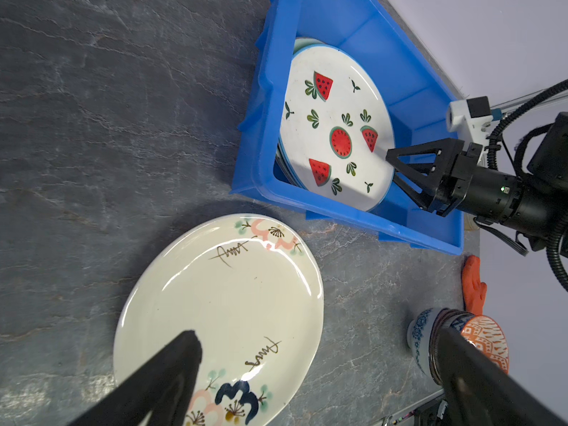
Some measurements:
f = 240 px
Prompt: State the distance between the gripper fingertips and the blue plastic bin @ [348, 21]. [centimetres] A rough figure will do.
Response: 34

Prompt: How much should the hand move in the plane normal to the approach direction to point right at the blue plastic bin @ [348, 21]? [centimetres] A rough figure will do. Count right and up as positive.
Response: [5, 14]

